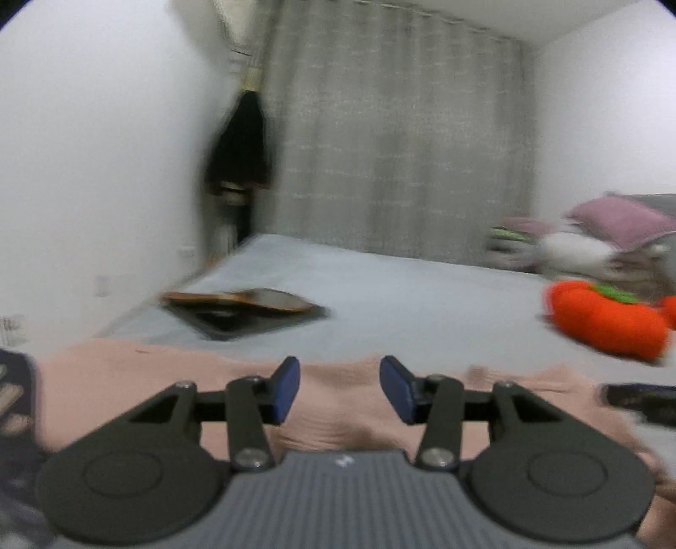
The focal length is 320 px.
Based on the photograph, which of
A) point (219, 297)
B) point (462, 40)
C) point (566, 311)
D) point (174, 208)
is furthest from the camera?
point (462, 40)

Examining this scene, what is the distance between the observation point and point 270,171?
201.0cm

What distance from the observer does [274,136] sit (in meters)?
2.108

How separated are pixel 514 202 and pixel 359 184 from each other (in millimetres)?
1377

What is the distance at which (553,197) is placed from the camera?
2.159 m

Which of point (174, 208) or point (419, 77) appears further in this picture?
point (419, 77)

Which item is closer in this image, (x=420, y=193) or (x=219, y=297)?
(x=219, y=297)

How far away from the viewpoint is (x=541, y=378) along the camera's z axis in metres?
0.288

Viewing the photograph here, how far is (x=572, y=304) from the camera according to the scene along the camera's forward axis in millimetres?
557

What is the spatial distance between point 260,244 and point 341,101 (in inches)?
61.43

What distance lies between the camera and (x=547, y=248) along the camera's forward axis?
146.0cm

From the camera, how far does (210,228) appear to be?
224.3 cm

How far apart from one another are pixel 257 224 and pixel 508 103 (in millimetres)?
2417

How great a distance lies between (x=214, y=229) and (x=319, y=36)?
5.828 ft

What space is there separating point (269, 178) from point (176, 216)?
2.248 feet

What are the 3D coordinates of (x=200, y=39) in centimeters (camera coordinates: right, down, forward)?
(-87.6, -153.0, 130.7)

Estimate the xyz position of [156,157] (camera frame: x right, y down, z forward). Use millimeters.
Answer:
(-963, -680, 1298)

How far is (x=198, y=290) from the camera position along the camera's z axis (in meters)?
0.572

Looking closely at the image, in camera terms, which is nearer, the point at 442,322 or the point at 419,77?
the point at 442,322

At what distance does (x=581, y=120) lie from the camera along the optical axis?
1.670 m

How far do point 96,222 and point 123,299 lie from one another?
0.411 metres

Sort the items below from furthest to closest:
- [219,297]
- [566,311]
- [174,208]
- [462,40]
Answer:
[462,40]
[174,208]
[566,311]
[219,297]

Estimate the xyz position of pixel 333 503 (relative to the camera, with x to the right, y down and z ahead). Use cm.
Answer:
(-0.2, 4.2, 5.2)
